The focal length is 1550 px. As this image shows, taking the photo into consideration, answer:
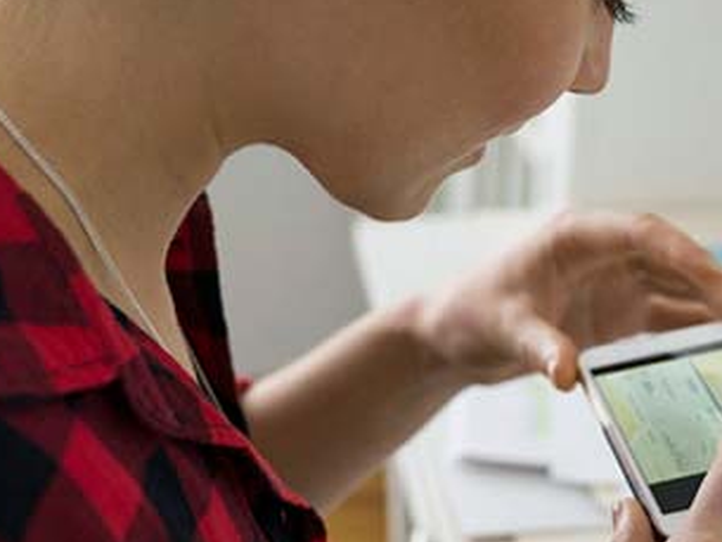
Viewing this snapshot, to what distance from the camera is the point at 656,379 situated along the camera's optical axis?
76 cm

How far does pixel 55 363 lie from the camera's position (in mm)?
492

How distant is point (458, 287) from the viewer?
916mm

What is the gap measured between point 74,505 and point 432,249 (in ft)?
2.57

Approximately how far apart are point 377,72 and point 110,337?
0.15m

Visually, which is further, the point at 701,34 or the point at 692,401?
the point at 701,34

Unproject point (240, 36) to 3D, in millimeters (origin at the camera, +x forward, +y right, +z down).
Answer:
(574, -44, -85)

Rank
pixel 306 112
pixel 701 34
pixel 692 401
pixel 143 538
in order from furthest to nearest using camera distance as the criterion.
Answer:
pixel 701 34, pixel 692 401, pixel 306 112, pixel 143 538

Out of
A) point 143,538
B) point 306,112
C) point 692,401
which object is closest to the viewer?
point 143,538

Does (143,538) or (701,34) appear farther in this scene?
(701,34)

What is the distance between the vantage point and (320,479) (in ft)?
3.03

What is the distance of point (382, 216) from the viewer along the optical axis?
654 millimetres

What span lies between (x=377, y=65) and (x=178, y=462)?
0.55 ft

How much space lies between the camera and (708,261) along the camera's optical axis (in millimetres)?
864

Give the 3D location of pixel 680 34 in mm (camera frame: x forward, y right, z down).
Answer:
(1220, 252, -186)

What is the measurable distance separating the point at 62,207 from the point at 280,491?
5.3 inches

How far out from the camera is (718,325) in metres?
0.80

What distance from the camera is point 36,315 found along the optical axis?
0.50 metres

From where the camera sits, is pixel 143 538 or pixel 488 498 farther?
pixel 488 498

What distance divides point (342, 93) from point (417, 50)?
0.11 feet

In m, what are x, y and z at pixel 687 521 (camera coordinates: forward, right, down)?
(0.62, 0.13, 0.10)

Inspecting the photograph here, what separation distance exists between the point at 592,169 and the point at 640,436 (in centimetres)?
58

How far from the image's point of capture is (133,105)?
591 millimetres
